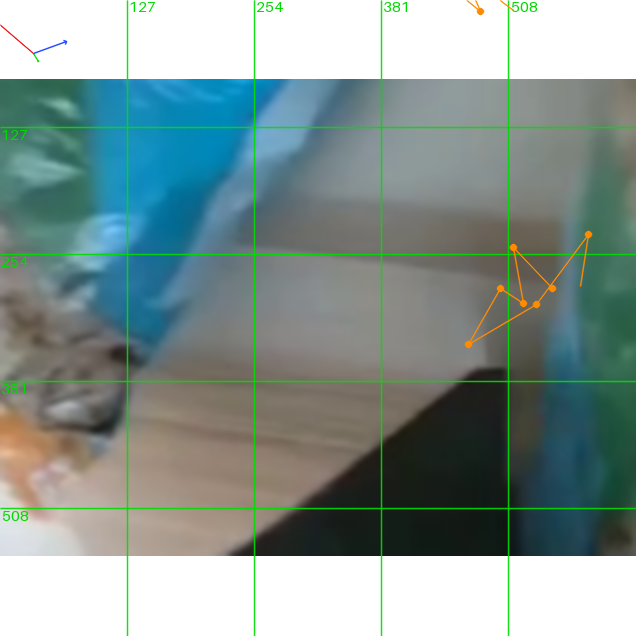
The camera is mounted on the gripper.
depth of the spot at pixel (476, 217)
about 86 mm

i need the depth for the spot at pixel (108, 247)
about 83 mm

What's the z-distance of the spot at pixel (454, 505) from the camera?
about 75 mm

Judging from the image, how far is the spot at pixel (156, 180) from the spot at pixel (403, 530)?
about 32 mm

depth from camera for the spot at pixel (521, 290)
about 90 mm

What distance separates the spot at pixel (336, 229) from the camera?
about 90 mm

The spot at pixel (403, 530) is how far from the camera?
about 70 mm

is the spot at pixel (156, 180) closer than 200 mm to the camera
yes

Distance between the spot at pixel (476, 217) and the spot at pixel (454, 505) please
about 25 mm

